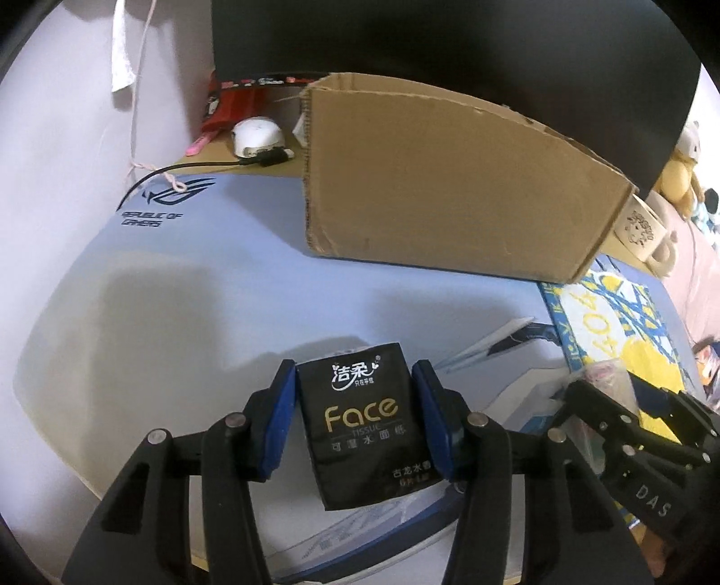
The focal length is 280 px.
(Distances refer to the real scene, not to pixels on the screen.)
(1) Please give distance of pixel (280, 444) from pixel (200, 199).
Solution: It comes to 0.232 metres.
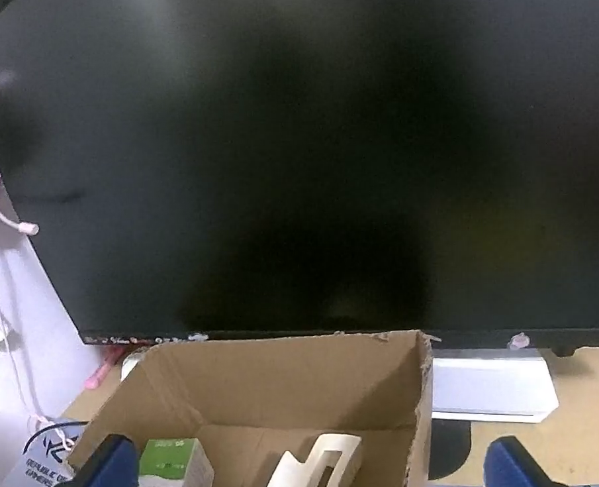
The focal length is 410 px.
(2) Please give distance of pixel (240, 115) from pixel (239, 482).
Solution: It comes to 0.281 metres.
